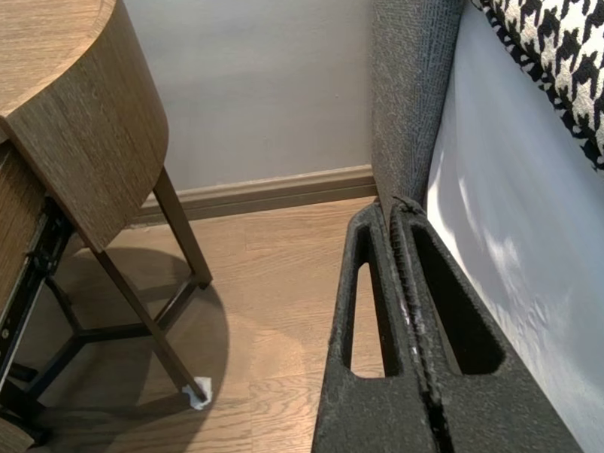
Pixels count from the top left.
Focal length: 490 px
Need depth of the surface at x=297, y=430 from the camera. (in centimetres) The distance between the lens and the surface at x=297, y=430 is 77.7 centimetres.
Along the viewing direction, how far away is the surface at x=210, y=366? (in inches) The camera sees the surface at x=210, y=366 at a depth of 33.9 inches.
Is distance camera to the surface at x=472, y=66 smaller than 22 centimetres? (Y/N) N
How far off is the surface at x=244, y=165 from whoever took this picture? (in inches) In this image, the depth of the surface at x=244, y=165 is roughly 37.9 inches.
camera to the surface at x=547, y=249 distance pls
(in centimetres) In camera coordinates, the surface at x=547, y=249 has a depth of 29.6 centimetres.
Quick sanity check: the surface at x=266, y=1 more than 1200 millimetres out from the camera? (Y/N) N
